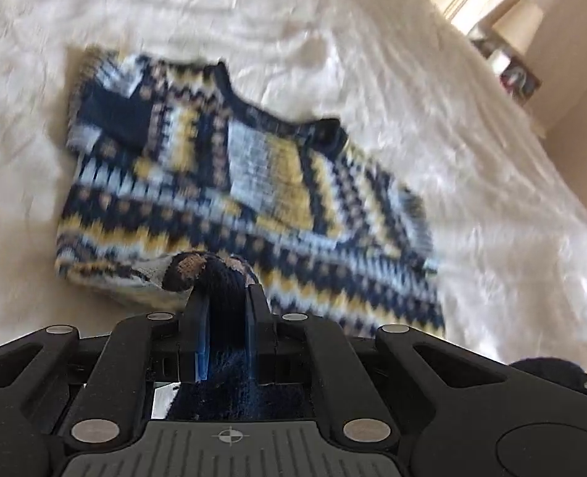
### Point to the small knitted sweater.
(234,173)

